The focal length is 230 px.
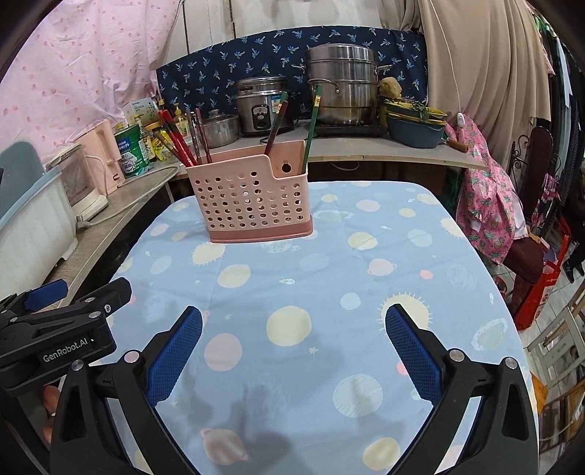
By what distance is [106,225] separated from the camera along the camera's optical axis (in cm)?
38.4

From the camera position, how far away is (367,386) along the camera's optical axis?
18.3 cm

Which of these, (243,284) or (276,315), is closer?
(276,315)

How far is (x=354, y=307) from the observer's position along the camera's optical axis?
0.258 meters

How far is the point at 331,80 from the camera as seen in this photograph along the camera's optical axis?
616 millimetres

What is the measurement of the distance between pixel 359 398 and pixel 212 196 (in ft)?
1.109

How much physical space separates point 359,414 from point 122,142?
38.82 inches

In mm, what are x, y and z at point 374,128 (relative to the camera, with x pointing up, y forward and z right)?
(430, 716, 294)

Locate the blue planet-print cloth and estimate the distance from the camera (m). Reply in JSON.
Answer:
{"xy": [311, 292], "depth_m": 0.283}

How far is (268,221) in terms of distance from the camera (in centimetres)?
35.8

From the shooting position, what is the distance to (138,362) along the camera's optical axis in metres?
0.060

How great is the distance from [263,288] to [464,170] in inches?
34.57

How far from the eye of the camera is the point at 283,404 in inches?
7.08

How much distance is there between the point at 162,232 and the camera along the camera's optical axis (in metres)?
0.439

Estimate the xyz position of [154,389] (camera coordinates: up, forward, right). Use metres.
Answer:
(-0.052, 0.057, -0.050)

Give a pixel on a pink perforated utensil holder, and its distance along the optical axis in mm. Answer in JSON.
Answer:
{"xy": [252, 199], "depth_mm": 333}

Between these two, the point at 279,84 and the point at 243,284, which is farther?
the point at 279,84

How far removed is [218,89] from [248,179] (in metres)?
1.013

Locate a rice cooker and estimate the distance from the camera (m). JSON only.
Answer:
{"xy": [261, 104], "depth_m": 0.754}

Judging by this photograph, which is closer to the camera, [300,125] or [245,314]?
[245,314]
